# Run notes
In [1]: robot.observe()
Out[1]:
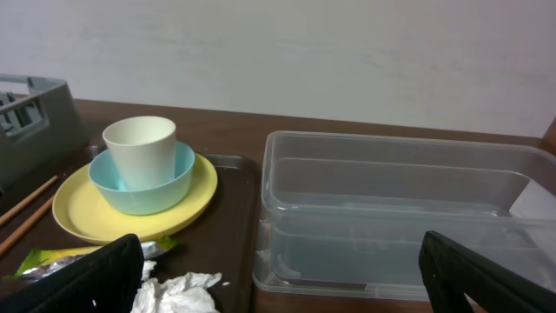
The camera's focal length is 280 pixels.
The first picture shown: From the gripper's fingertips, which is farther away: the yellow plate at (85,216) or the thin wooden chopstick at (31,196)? thin wooden chopstick
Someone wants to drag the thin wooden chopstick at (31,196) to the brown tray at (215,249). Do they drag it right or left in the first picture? right
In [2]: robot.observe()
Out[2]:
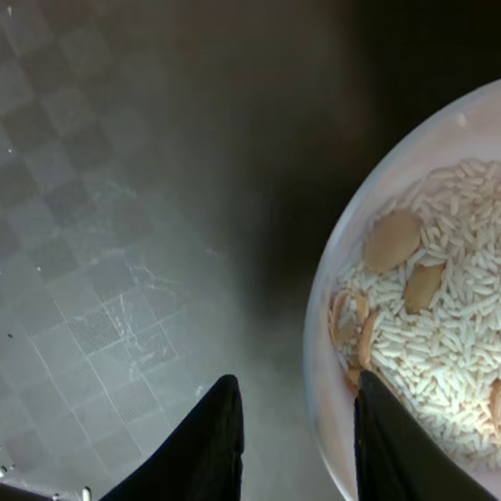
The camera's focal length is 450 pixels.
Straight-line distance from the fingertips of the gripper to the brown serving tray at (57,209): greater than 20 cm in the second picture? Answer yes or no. no
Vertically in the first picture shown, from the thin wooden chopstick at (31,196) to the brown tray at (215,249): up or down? down
